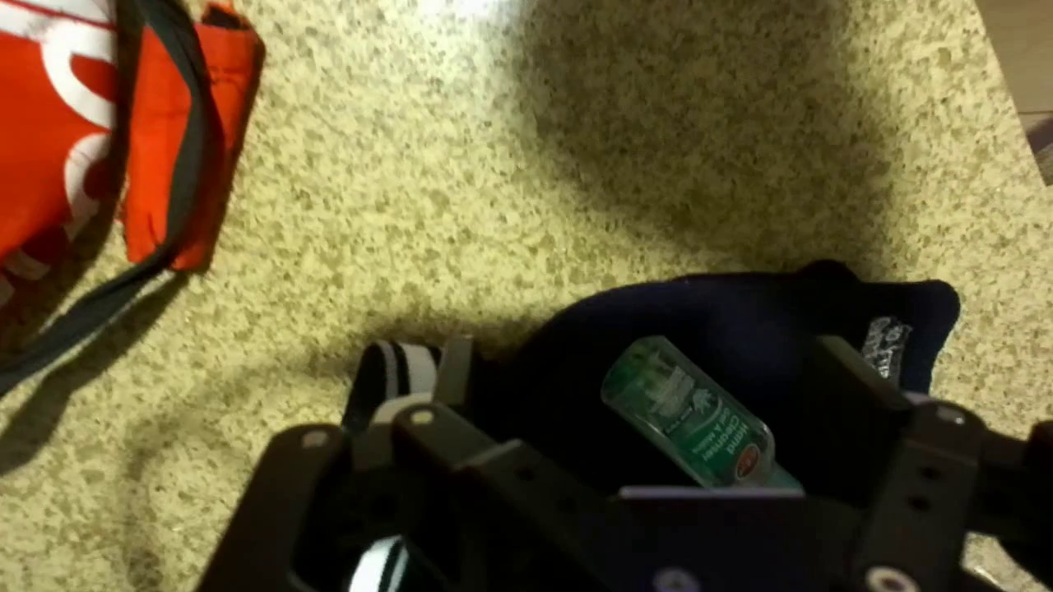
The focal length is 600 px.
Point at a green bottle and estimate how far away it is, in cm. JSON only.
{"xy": [687, 407], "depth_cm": 25.7}
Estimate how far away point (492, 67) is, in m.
0.261
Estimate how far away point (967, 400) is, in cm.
32.3
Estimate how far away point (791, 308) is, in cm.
27.0
